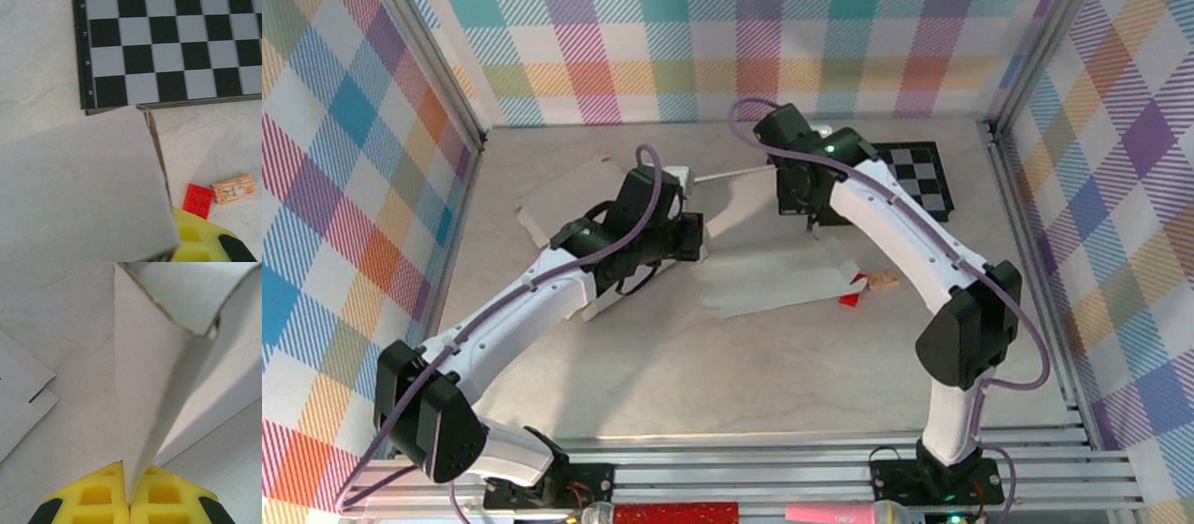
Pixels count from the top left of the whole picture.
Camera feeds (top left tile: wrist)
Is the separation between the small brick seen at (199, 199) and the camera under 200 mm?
Nope.
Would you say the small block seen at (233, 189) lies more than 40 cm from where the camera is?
Nope.
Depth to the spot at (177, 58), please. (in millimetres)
284 mm.
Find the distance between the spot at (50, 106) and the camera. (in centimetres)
30.9 cm.
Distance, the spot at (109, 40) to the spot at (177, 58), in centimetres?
9.2 cm.
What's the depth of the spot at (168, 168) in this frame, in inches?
12.1 in.
